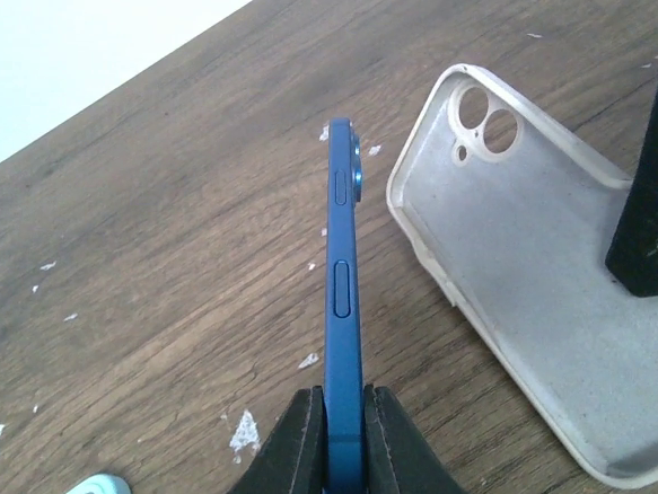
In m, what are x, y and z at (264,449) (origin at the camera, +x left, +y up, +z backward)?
(0.010, -0.031, -0.067)

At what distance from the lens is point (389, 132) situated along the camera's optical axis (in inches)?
10.93

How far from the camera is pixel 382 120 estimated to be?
0.942ft

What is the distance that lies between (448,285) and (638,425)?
0.081 meters

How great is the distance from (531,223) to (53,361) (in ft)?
0.924

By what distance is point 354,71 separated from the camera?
33.3cm

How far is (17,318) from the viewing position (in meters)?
0.316

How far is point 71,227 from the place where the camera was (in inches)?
14.17

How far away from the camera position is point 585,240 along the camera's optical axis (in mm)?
136

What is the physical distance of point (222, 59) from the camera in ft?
1.424

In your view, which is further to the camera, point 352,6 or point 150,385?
point 352,6

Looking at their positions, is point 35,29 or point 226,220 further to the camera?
point 35,29

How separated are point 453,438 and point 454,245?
7.6cm

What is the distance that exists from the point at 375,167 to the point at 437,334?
4.52 inches

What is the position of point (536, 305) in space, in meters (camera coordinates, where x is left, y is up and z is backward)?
(-0.074, -0.021, -0.154)

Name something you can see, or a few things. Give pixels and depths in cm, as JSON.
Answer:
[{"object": "slim blue phone", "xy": [342, 307], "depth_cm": 9.7}]

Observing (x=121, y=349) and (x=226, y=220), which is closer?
(x=121, y=349)

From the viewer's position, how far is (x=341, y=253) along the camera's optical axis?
10.8 centimetres
